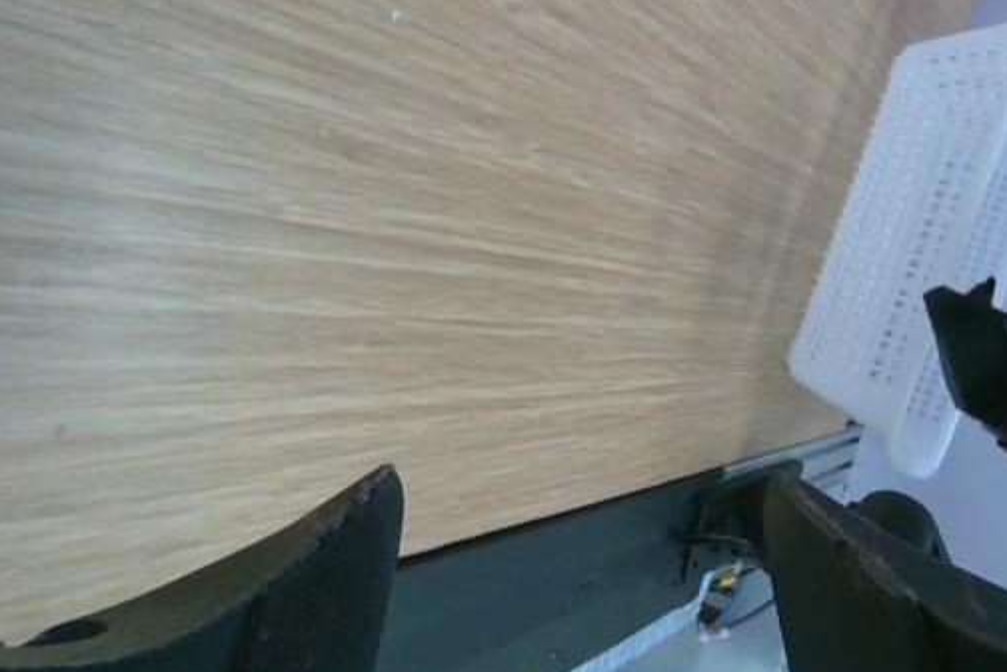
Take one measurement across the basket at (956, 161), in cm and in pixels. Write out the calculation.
Real size ≈ 29.2 cm
Edge pixels: (862, 422), (1005, 25)
Apparent size = √((1005 − 862)² + (422 − 25)²) = 422 px
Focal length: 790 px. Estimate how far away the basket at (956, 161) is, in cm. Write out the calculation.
Depth = focal length × real size ÷ apparent size = 790 × 29.2 ÷ 422 = 54.7 cm
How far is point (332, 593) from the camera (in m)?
0.106
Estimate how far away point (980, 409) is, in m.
0.459
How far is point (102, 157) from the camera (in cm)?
18.6
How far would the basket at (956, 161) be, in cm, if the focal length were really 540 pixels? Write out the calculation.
Depth = focal length × real size ÷ apparent size = 540 × 29.2 ÷ 422 = 37.4 cm
